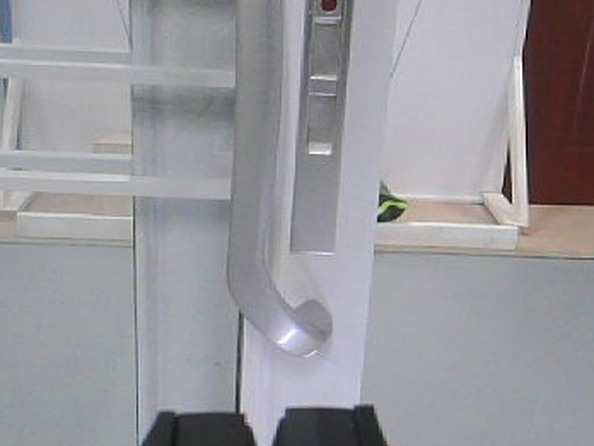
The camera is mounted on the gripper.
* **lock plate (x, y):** (321, 86)
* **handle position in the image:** (251, 135)
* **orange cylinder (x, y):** Not in frame.
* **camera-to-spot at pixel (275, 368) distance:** 20.9 inches.
